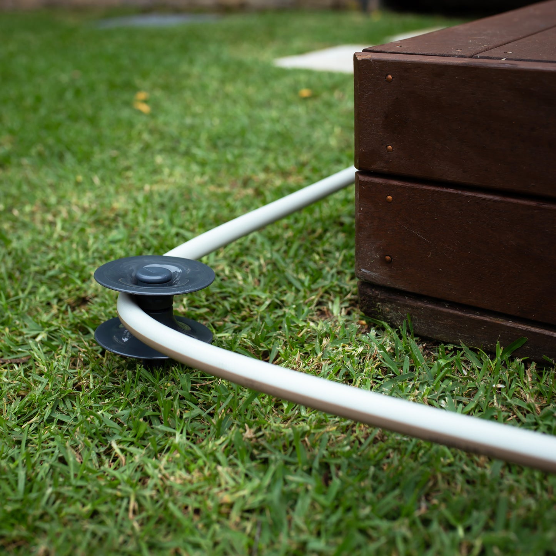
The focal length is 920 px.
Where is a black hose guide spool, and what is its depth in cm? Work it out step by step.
Pixel: (151, 299)
Edges: (100, 344), (198, 261)
Size in pixels = sqrt((198 - 100)^2 + (344 - 261)^2) = 128 px
Real size ≈ 9.8 cm
Distance from the camera = focal length * real size / size in pixels = 920 * 9.8 / 128 = 70.4 cm
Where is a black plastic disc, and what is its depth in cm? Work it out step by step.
Pixel: (154, 276)
Edges: (94, 274), (213, 276)
Size in pixels = sqrt((213 - 94)^2 + (276 - 274)^2) = 119 px
Real size ≈ 8.9 cm
Distance from the camera = focal length * real size / size in pixels = 920 * 8.9 / 119 = 68.8 cm
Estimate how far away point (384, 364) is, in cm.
71.5
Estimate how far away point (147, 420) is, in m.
0.67
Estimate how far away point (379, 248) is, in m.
0.73
